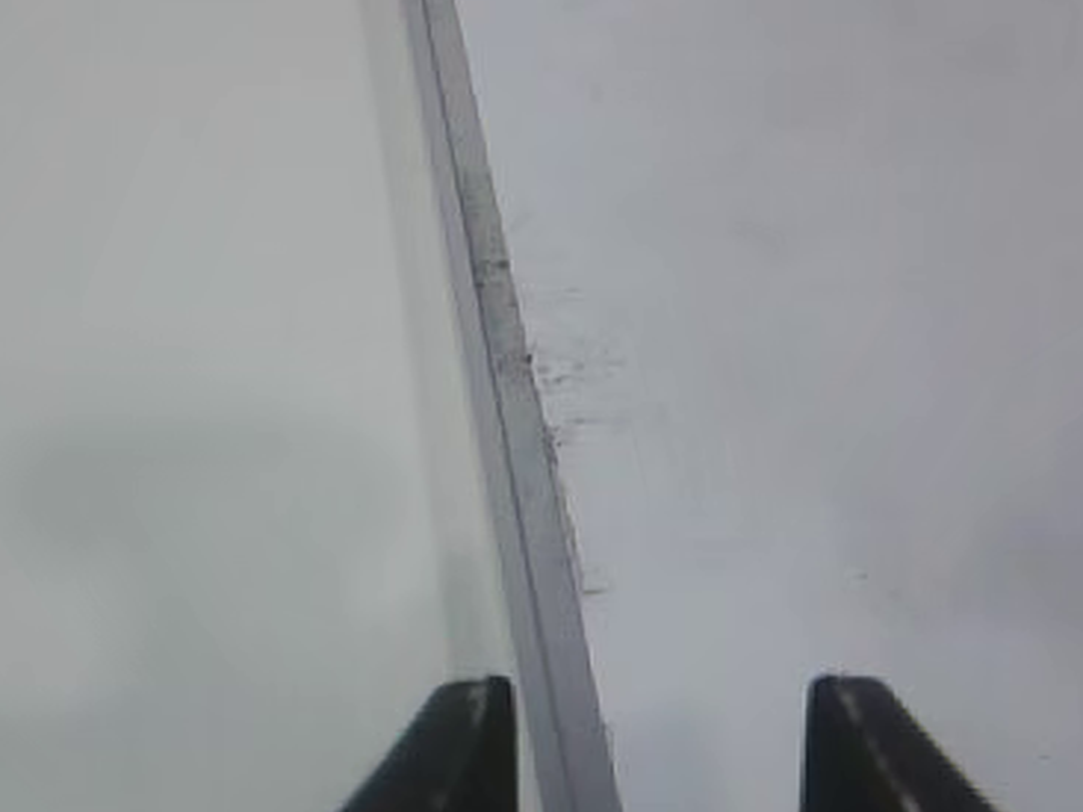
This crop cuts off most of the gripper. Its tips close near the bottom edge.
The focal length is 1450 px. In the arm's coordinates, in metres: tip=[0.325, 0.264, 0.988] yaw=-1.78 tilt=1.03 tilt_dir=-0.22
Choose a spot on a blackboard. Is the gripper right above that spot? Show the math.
Blackboard: at (869, 391)
Going straight down, the gripper lands: below the picture
Offset right in the picture ≈ 0.065 m
Offset up in the picture ≈ 0.194 m
Picture right, in the arm's axes = (cos(yaw), sin(yaw)) = (cos(-1.78), sin(-1.78)) = (-0.208, -0.978)
Picture up, in the arm's axes = (-sin(yaw), cos(yaw)) = (0.978, -0.208)
Move = offset right · picture right + offset up · picture up = 0.065 · (-0.208, -0.978) + 0.194 · (0.978, -0.208) = (0.176, -0.104) m
Target = tip + move = (0.325, 0.264) + (0.176, -0.104) = (0.501, 0.160) m
Length of the move = √(0.176² + (-0.104)²) = 0.204 m
Lined up (within 0.02 m)? 0.204 ≥ 0.02, so no
